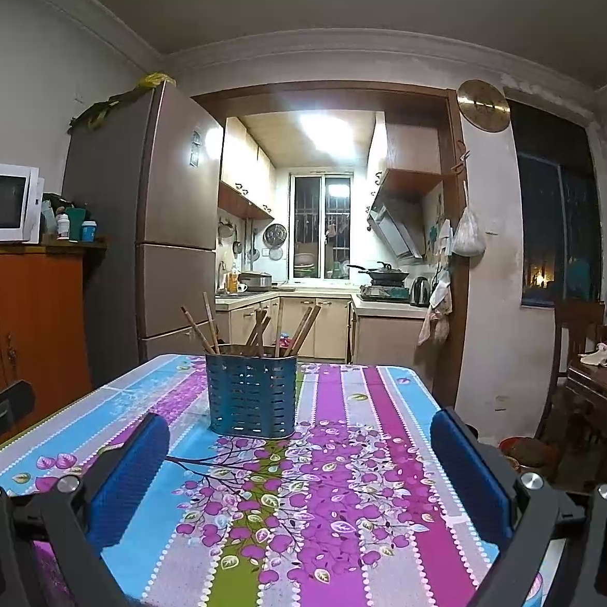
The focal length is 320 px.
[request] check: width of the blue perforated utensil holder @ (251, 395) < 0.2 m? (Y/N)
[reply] Y
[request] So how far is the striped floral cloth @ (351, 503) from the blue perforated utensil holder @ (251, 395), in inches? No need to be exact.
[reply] About 9 in, straight-line.
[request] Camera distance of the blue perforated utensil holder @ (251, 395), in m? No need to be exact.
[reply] That's 0.49 m.
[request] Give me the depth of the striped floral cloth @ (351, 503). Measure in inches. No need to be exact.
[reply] 13 in, roughly.
